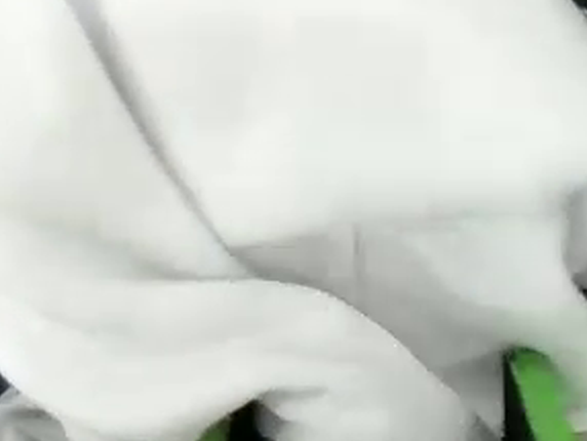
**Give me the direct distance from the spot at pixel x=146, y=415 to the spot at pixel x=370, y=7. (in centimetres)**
Around 7.6 cm.

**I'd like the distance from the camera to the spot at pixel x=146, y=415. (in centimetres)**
Around 12.3 cm.

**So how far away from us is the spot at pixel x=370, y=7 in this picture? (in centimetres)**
10.2 cm from the camera.

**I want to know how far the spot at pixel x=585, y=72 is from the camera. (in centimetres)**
The camera is 10.0 cm from the spot at pixel x=585, y=72.

